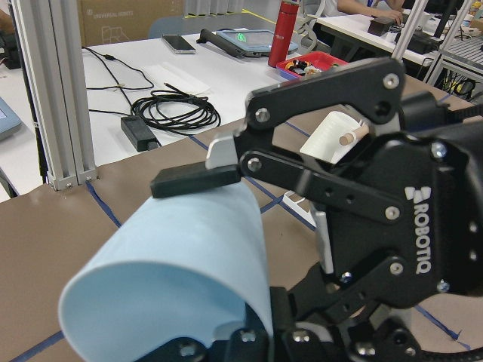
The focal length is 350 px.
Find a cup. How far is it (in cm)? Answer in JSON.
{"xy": [182, 257], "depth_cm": 11.8}
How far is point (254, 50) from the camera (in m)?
1.329
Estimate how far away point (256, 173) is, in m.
0.137
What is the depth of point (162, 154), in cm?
65.6
